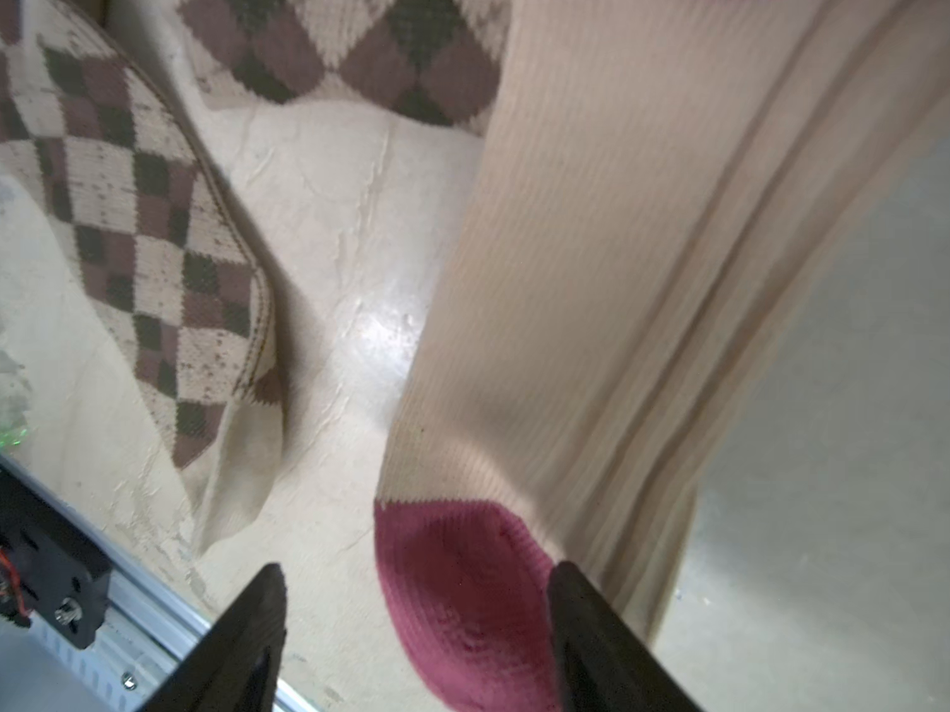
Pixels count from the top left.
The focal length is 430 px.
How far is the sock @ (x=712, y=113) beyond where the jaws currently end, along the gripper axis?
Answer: ~2.7 cm
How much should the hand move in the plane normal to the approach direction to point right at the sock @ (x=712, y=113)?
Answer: right 5.4 cm, up 9.0 cm
